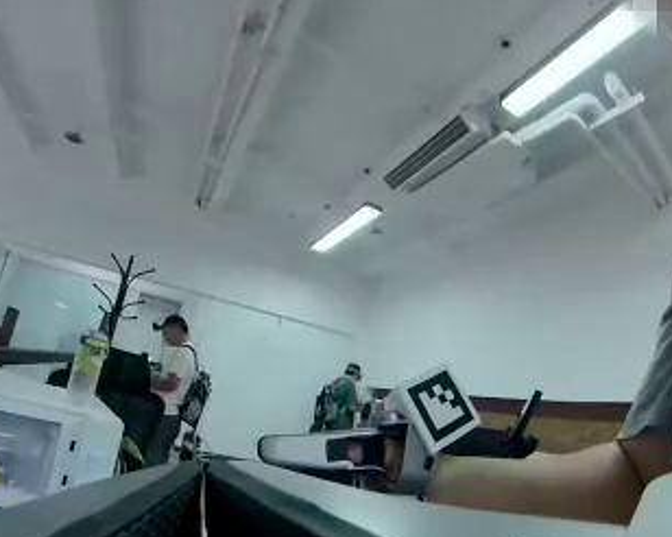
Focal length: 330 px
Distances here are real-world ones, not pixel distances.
(1) distance the spot at x=300, y=306 and the spot at x=5, y=108
Solution: Roughly 4.62 m.
(2) Of the spot at x=204, y=345 and the spot at x=300, y=306, which sits deeper in the scene?
Solution: Probably the spot at x=300, y=306.
(3) From where the camera sits, does the spot at x=321, y=123 lie nearer than the spot at x=468, y=234?
Solution: yes
(4) Does the gap between the lens and the spot at x=147, y=197 exceed 2 m?
Solution: yes
